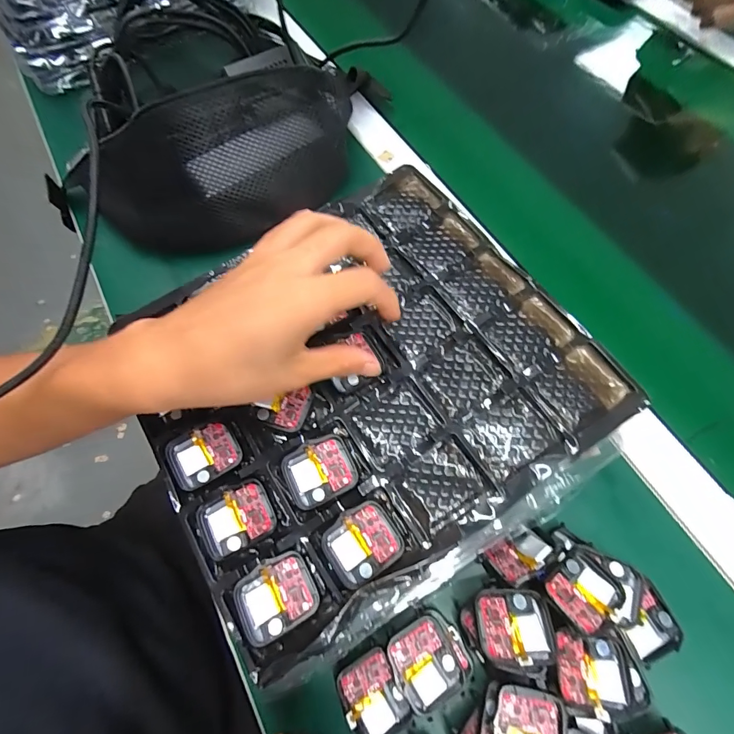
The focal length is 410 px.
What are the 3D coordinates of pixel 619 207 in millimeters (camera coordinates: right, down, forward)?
(684, -432, 1098)

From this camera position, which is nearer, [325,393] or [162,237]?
[325,393]

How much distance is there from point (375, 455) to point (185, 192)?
0.272 metres

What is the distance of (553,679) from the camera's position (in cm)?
22.5

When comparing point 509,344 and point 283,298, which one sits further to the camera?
point 509,344

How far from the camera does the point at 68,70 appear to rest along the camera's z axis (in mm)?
447

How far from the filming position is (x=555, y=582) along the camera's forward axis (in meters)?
0.243

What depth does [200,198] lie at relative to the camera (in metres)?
0.342

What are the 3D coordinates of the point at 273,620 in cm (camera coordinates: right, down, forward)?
(-5.1, 13.7, 21.9)

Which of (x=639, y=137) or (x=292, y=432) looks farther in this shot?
(x=639, y=137)

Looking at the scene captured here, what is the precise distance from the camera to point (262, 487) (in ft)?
0.828

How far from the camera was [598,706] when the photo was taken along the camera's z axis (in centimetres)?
21.6

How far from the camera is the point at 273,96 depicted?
34.1cm

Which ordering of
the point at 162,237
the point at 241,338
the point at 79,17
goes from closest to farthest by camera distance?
the point at 241,338
the point at 162,237
the point at 79,17

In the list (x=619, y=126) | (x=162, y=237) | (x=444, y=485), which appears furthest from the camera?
(x=619, y=126)

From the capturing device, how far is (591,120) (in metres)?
0.940

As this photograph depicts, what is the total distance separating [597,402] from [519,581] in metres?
0.122

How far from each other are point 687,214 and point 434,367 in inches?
44.24

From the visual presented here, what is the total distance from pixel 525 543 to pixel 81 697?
0.312 m

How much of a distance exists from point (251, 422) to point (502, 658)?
0.201 m

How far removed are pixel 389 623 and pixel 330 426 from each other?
12.8cm

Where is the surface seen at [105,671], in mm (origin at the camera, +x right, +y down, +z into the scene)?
(-188, 218, 291)

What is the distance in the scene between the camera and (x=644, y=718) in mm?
224
